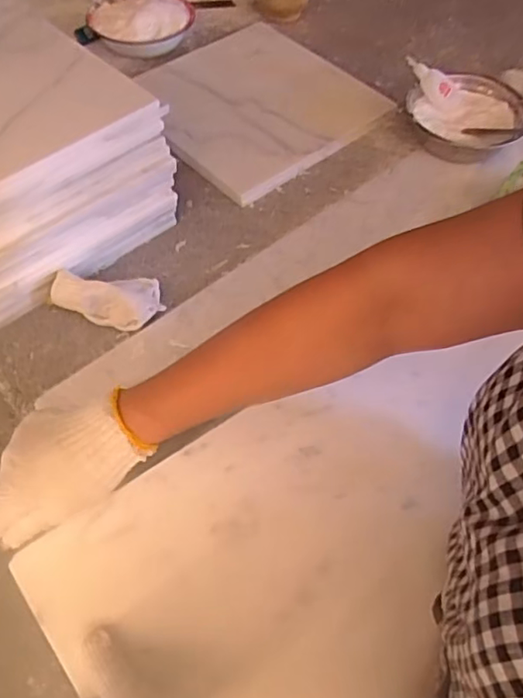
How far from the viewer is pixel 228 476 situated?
0.503m

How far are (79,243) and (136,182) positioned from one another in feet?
0.302

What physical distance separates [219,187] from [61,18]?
0.501 meters

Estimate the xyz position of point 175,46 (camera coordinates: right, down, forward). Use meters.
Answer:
(-0.137, -0.481, 0.928)

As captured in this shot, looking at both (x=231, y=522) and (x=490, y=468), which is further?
(x=231, y=522)

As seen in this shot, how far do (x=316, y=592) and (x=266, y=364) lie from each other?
21.4 cm

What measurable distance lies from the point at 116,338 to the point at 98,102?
0.823 ft

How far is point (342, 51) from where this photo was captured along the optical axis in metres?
0.963

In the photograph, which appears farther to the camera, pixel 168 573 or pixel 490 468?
pixel 168 573

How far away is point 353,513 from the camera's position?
521 millimetres

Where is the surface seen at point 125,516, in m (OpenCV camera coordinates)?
(-0.108, 0.134, 0.464)

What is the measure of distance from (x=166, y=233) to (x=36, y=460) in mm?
391

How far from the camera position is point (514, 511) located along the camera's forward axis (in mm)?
259

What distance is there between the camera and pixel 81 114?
0.608 meters

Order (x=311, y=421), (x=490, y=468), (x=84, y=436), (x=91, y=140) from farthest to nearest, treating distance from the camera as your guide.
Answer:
(x=91, y=140) → (x=311, y=421) → (x=84, y=436) → (x=490, y=468)

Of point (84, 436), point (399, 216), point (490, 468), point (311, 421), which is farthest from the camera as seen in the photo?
point (399, 216)

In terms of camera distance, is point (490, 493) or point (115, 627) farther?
point (115, 627)

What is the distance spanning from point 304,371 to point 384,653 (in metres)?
0.255

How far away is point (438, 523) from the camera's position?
0.532 m

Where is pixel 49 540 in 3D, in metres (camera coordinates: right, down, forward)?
(-0.160, 0.146, 0.440)

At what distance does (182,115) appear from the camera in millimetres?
822

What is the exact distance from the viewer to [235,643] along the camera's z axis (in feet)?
1.487

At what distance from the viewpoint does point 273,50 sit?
93.7 centimetres
